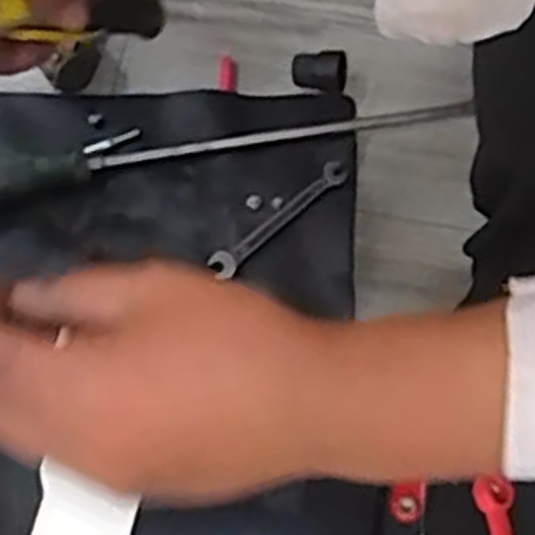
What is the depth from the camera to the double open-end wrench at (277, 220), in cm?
67.7
